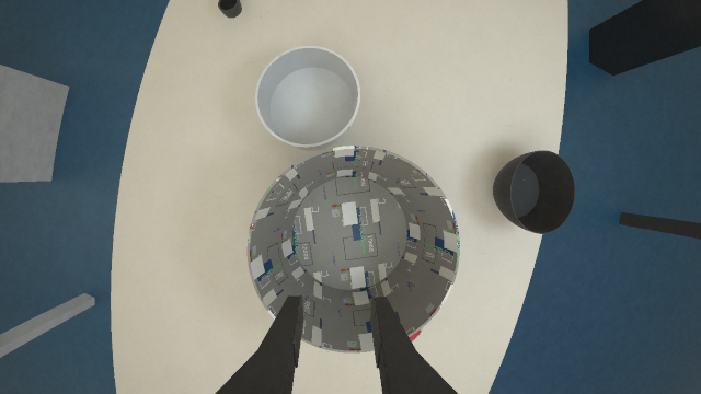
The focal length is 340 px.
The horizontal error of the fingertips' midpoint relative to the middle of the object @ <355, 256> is 3 cm.
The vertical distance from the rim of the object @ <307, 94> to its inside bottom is 8 cm.
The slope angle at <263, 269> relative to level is 80 degrees.
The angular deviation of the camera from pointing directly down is 4 degrees.
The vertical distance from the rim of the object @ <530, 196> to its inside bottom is 8 cm.
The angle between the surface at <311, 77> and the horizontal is 0 degrees.
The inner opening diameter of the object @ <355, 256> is 24 cm.
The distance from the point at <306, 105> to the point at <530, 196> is 40 cm.
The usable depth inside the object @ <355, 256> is 14 cm.
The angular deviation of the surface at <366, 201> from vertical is 90 degrees.
